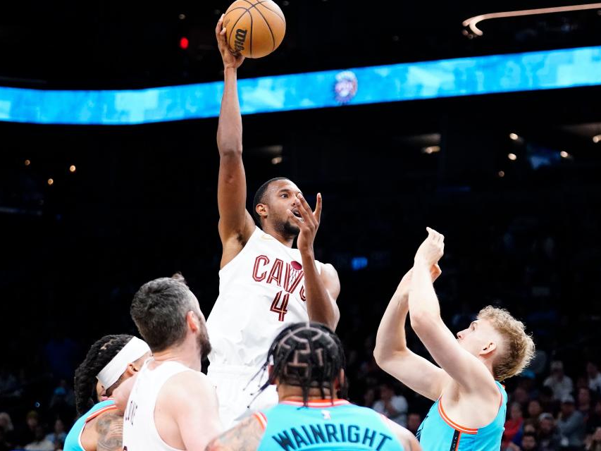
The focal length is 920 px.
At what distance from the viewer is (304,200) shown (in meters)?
4.22

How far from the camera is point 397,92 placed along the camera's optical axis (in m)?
16.3

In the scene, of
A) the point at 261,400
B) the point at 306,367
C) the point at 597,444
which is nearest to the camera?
the point at 306,367

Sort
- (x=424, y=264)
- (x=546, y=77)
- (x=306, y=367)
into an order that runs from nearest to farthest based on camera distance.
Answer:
1. (x=306, y=367)
2. (x=424, y=264)
3. (x=546, y=77)

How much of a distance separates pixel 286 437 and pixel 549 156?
55.8 feet

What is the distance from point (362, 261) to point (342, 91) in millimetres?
3084

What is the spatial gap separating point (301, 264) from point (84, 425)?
4.14 feet

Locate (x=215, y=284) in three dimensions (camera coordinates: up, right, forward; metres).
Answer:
(-1.07, -1.54, 16.83)

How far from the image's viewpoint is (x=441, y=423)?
378 centimetres

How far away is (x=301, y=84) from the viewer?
669 inches

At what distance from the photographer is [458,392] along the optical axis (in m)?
3.80

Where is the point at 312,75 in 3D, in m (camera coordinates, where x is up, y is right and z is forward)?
(2.75, 0.22, 16.89)

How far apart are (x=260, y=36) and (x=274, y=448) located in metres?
2.68

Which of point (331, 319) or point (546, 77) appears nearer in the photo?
point (331, 319)

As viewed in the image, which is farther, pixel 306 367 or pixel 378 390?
pixel 378 390

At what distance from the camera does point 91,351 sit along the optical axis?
4.11 m

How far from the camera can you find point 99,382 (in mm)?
4169

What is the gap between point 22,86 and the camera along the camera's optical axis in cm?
1902

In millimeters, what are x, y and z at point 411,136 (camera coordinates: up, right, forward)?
(1984, 2463, 20575)

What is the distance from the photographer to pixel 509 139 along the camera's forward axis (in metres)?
18.3

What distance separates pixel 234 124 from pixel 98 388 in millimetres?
1393

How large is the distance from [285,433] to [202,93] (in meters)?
15.8

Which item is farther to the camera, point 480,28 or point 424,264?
point 480,28
